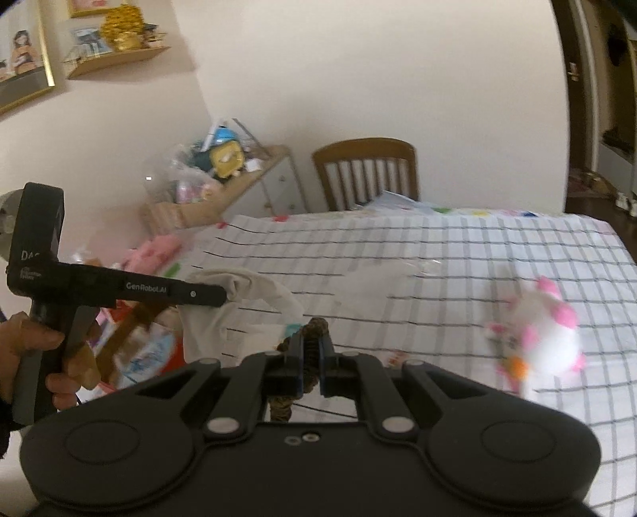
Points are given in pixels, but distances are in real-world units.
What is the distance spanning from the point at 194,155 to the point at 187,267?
63.6 centimetres

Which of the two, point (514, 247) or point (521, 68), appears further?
point (521, 68)

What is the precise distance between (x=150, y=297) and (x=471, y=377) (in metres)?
0.324

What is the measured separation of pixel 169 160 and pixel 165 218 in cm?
21.7

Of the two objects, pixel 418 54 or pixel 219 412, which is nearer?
pixel 219 412

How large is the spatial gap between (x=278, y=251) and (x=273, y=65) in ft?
3.142

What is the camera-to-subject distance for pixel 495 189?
108.5cm

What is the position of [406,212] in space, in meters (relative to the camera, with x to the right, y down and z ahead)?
(0.198, -0.124, 0.596)

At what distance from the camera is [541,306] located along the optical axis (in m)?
0.231

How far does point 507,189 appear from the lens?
106.5 centimetres

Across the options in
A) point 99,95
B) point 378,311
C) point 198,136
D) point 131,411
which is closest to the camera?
point 131,411

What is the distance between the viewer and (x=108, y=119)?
2.513ft

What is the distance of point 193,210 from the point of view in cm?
85.5

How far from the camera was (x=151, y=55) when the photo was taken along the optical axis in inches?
32.73

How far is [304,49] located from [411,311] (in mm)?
1141

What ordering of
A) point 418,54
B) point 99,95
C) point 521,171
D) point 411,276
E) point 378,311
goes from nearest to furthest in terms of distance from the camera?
point 378,311 < point 411,276 < point 99,95 < point 418,54 < point 521,171

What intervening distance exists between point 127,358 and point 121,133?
2.877ft

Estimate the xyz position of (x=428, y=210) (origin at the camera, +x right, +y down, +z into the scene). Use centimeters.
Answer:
(24.4, -12.8, 58.1)

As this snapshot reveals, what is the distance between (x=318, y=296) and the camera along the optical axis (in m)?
0.466

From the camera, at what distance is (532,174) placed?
0.976 meters

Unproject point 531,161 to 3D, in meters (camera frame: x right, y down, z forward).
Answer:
(0.937, -0.471, 0.946)

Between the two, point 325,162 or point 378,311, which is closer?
point 378,311

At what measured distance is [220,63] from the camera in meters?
1.078
